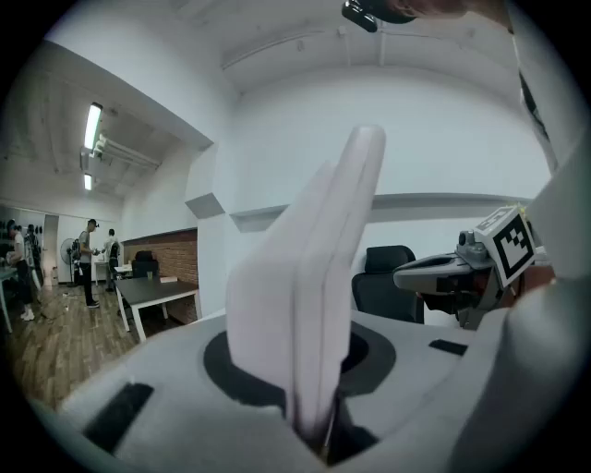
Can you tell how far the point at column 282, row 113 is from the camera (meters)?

Its depth is about 1.04 m.

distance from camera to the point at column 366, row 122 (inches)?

The point at column 366, row 122 sits about 32 in away.

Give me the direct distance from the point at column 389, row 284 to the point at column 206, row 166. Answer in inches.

They're about 65 in apart.

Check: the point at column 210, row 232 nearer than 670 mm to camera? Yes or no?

no

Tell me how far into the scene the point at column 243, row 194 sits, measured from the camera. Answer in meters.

Looks like 1.08 m.

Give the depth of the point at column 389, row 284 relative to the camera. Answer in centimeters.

74 cm.

